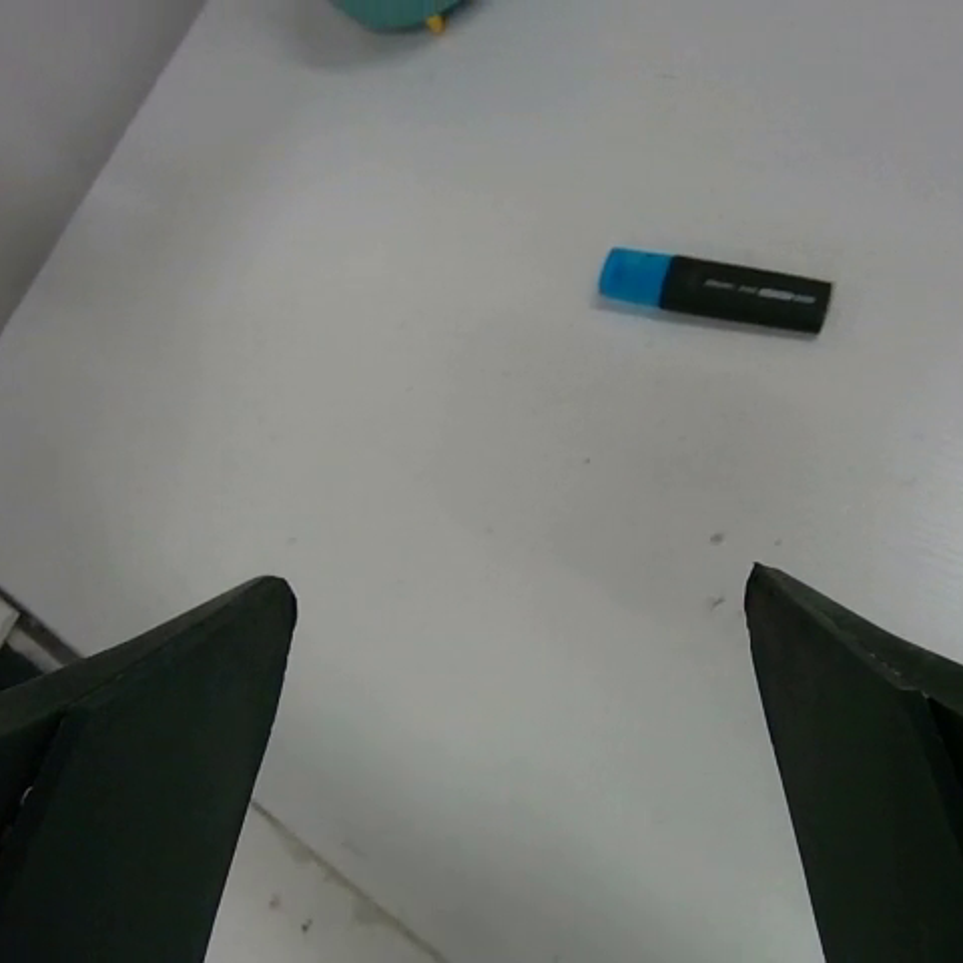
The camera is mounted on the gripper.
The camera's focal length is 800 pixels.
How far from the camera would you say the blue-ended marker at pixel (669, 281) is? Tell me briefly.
In this image, the depth of the blue-ended marker at pixel (669, 281) is roughly 361 mm.
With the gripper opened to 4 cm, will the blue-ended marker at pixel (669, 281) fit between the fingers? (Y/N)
Y
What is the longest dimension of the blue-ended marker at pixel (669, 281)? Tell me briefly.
A ruler laid along the blue-ended marker at pixel (669, 281) would read about 103 mm.
